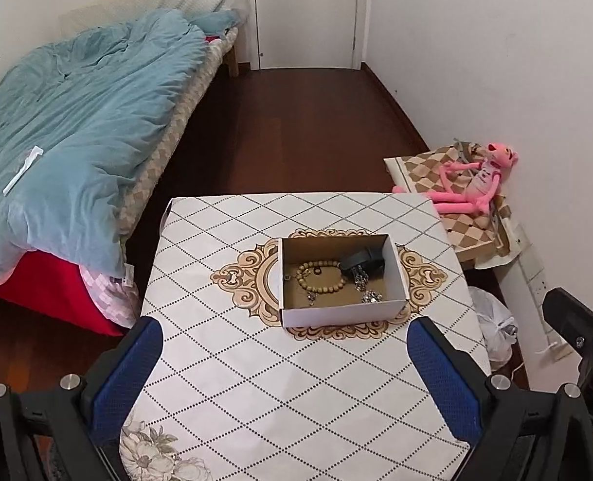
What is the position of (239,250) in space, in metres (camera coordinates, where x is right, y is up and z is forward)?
(-0.103, -0.018, 0.532)

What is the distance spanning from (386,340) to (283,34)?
238.5cm

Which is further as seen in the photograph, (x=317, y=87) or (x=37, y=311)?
(x=317, y=87)

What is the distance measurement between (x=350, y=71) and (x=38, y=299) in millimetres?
2608

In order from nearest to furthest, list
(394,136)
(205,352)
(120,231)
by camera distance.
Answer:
(205,352) < (120,231) < (394,136)

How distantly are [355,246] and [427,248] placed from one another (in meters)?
0.17

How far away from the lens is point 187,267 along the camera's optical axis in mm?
505

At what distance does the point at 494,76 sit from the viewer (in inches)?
29.84

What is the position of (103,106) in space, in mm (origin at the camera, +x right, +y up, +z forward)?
(-556, 387, 671)

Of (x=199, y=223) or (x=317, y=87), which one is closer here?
(x=199, y=223)

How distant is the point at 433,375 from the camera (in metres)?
0.09

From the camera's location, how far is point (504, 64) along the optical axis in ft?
2.26

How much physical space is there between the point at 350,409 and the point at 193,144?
1.51 m

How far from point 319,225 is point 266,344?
251 mm

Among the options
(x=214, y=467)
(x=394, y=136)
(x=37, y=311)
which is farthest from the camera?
(x=394, y=136)

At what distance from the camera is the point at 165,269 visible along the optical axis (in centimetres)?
50.0

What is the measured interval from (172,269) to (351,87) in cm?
202.8

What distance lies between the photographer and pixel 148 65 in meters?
0.87

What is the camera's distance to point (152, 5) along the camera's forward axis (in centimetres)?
149.6

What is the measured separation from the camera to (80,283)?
515 mm

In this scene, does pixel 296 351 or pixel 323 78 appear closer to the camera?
pixel 296 351

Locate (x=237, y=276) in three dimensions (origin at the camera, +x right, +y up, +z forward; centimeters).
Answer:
(-9.9, -6.2, 49.8)

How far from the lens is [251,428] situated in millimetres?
346
